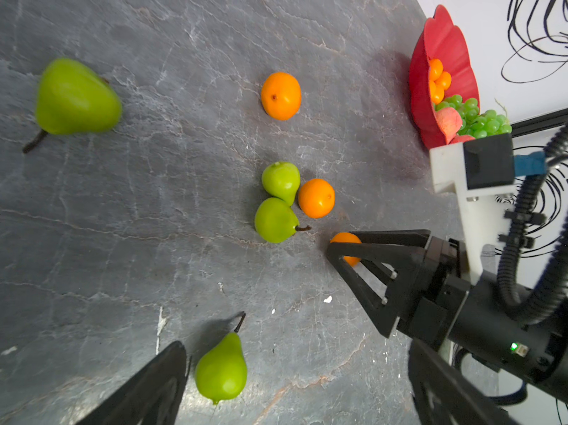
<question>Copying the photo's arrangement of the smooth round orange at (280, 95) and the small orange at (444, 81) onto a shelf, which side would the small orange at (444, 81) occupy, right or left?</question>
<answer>right</answer>
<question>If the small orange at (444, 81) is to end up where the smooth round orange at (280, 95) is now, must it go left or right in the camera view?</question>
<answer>left</answer>
